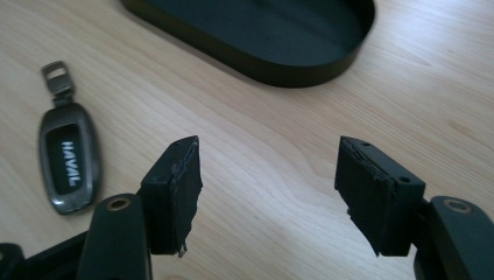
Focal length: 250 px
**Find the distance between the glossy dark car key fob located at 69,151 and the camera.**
about 7.3 inches

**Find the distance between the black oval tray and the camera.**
about 10.0 inches

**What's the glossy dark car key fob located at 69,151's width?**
about 1.6 inches

